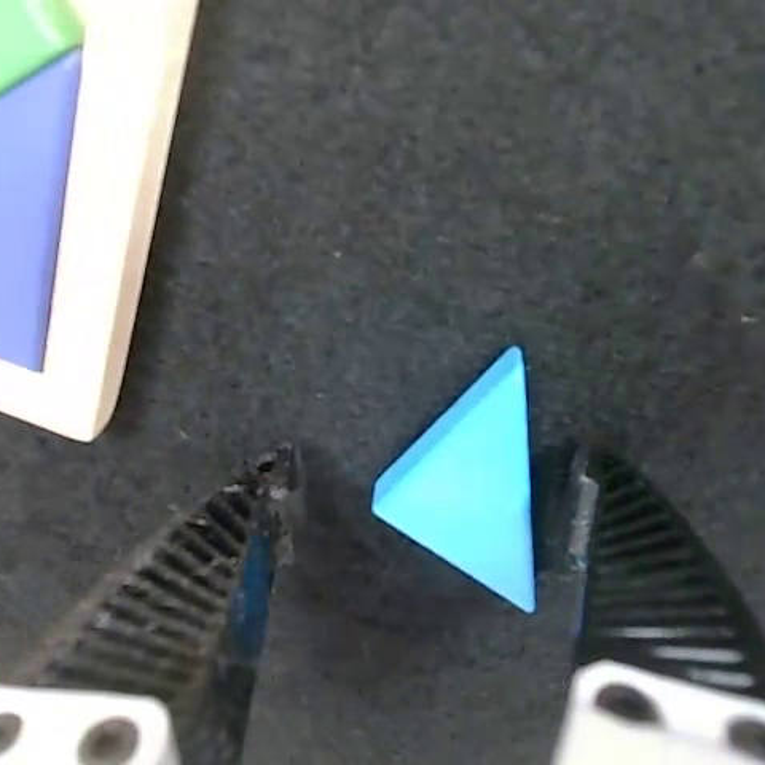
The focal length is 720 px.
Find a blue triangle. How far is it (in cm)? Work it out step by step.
Location: (456, 494)
Opposite edges: (377, 485), (528, 479)
Apparent size = sqrt((528 - 377)^2 + (485 - 479)^2) = 151 px
True size ≈ 2.4 cm
Depth = focal length * true size / apparent size = 720 * 2.4 / 151 = 11.4 cm
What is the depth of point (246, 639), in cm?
10.0
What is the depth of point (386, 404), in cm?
10.9
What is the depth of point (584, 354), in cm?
9.9
